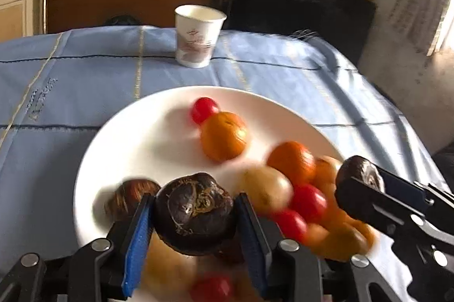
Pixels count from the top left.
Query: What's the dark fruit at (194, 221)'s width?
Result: 3.5 centimeters
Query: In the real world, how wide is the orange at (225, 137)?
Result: 4.4 centimeters
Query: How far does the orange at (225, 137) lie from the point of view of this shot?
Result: 20.9 centimeters
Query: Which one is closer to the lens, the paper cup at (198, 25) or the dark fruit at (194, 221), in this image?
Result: the dark fruit
